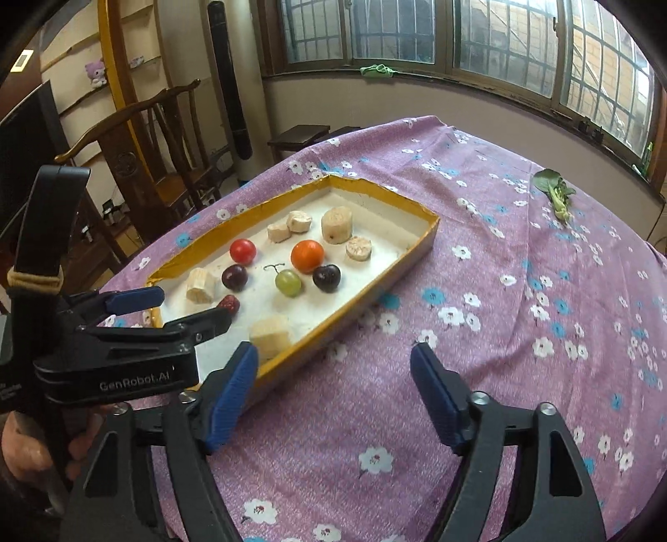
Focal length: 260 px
What is the distance between the camera and the point at (464, 292) (inches)?
9.6

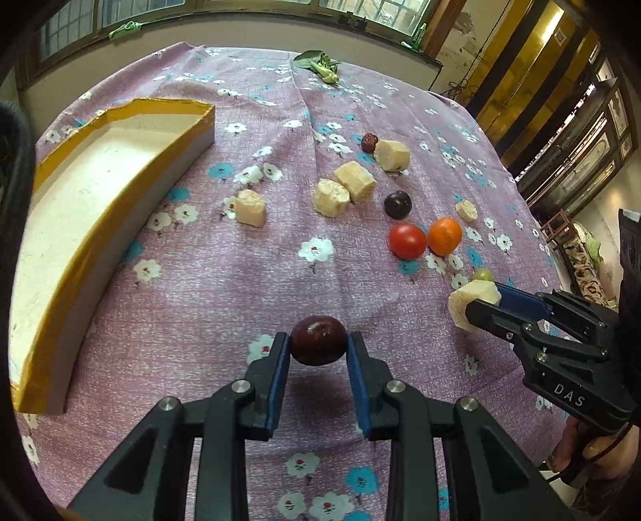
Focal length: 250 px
What is the distance between the camera and the dark red plum at (319, 341) (inches)?
4.3

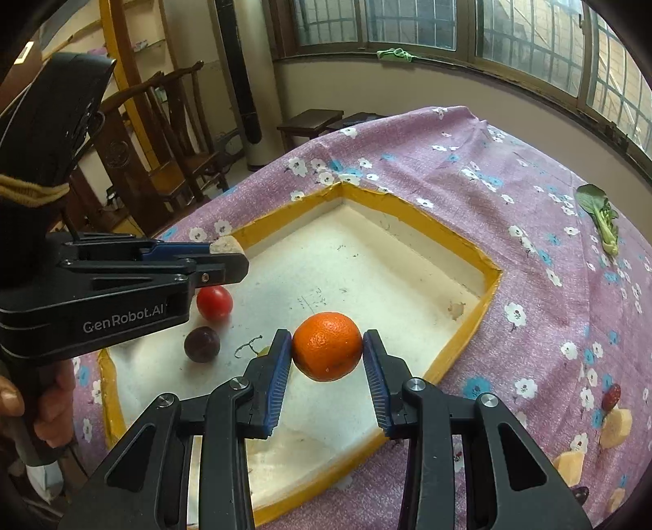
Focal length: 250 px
What is the distance between the camera and the yellow-rimmed tray at (469, 322) (inches)?
5.7

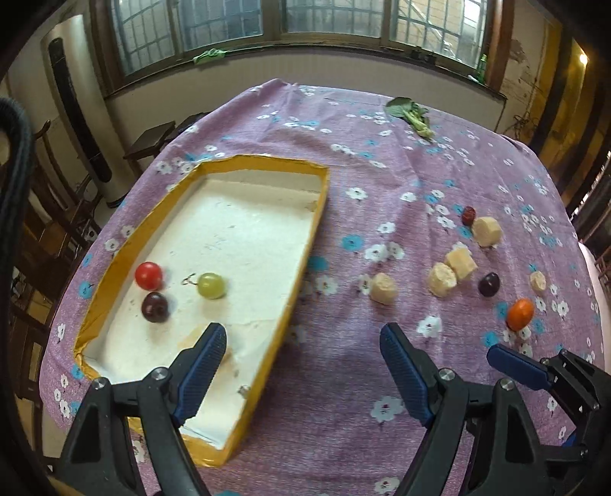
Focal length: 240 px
What is the distance between the camera and the red tomato at (148, 276) (inches)?
7.7

